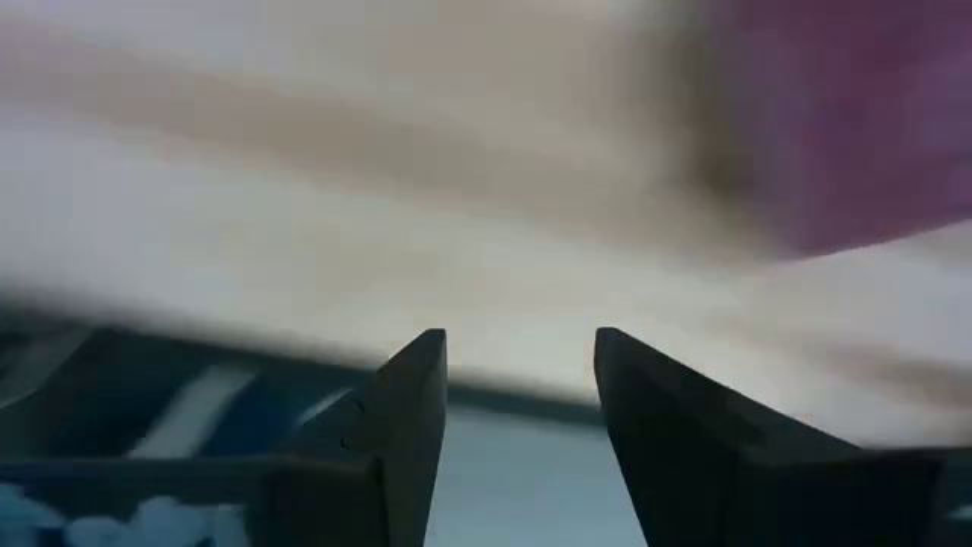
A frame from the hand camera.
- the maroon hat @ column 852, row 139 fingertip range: 13.1 cm
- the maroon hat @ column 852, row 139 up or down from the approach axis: up
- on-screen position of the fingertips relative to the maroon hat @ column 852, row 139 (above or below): below
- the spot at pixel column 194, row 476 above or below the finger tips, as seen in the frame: below
